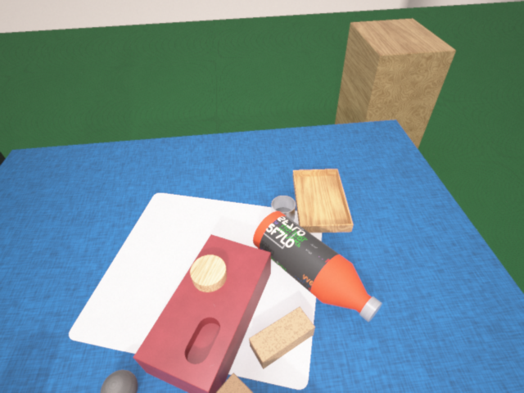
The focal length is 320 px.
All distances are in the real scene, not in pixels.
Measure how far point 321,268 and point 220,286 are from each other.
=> ~13.4 cm
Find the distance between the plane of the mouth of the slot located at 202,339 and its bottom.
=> ~1.7 cm
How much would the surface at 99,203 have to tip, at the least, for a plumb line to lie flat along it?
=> ~90°
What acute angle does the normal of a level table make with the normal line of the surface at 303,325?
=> ~0°
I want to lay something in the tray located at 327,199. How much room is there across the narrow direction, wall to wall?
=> ~8.4 cm
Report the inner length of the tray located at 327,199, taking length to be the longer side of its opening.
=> ~13.9 cm
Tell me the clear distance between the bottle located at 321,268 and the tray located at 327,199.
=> ~1.9 cm
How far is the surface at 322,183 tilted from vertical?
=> ~90°
